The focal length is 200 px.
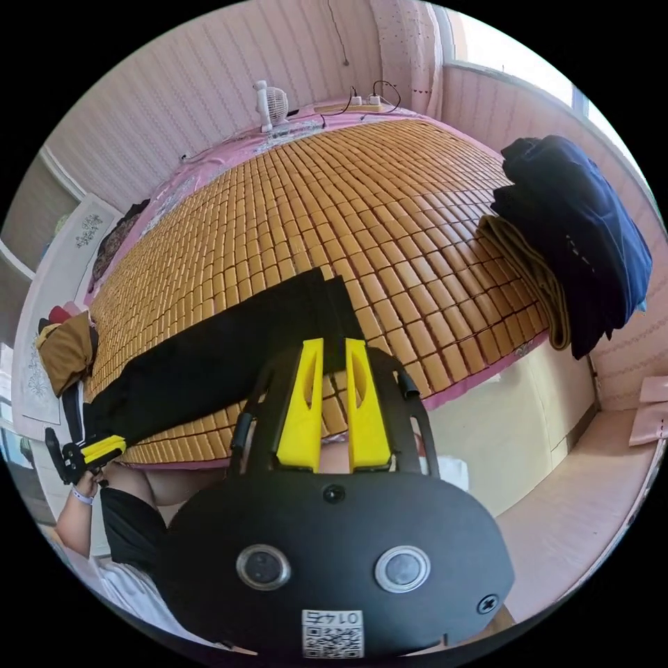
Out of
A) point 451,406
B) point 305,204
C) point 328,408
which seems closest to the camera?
point 328,408

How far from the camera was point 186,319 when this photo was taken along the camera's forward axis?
0.973 ft

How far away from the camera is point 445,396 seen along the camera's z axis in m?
0.222

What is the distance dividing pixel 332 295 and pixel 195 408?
0.868 ft

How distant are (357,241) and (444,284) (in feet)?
0.472

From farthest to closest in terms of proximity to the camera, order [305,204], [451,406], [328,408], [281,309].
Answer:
[451,406], [305,204], [281,309], [328,408]

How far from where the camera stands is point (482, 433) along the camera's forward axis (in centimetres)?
61.7

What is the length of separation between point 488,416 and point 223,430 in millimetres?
909

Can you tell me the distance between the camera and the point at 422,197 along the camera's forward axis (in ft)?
0.916

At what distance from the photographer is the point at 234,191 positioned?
419 mm

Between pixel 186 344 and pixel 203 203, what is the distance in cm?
50.1

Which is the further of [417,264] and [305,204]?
[305,204]

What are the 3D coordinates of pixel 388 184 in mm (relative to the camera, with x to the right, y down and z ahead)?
(103, -309, 305)

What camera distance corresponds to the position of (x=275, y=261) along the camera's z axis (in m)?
0.289

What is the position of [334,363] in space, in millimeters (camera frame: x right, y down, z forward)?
(-2, 26, 225)

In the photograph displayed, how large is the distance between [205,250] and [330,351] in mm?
371

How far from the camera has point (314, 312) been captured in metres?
0.249

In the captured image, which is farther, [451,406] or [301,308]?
[451,406]

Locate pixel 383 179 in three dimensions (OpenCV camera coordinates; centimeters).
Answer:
(9.6, -33.1, 31.4)

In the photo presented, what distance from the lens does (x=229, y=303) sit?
28.4 centimetres

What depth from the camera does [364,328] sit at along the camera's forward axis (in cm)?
23.2

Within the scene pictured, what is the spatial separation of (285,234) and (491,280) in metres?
0.335

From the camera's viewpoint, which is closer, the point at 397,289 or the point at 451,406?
the point at 397,289
